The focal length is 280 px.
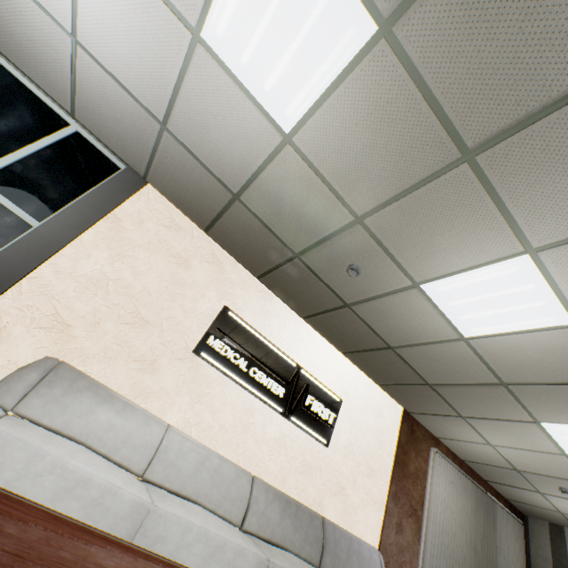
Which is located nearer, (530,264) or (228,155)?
(530,264)

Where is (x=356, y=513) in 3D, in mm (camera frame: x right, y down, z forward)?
(1069, 3392, 4199)

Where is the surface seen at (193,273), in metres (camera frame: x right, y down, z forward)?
(-1.20, -0.14, 3.76)

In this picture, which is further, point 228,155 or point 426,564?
point 426,564

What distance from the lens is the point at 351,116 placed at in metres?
2.15

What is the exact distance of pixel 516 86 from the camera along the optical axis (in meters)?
1.67

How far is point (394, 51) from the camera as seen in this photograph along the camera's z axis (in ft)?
5.89

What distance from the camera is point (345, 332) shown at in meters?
4.36

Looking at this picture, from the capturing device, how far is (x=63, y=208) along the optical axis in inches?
124

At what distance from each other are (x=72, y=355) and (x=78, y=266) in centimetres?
92

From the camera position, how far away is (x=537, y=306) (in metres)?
2.67

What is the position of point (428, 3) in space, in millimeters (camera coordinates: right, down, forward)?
(803, -1559, 1581)

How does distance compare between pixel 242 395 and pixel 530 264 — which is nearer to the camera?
pixel 530 264

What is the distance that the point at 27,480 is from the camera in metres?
1.77

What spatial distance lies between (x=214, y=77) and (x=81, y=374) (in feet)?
9.54

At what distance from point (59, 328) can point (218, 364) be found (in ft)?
5.52

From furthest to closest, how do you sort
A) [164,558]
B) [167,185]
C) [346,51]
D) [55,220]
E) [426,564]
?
[426,564], [167,185], [55,220], [346,51], [164,558]

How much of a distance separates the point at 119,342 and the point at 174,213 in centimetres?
179

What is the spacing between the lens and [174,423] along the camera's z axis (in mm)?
3143

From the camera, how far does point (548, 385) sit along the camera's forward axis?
3369 mm

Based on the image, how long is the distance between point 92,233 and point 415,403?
5604 millimetres

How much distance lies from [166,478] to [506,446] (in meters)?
5.51

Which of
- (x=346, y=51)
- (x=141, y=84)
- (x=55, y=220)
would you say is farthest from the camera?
(x=55, y=220)
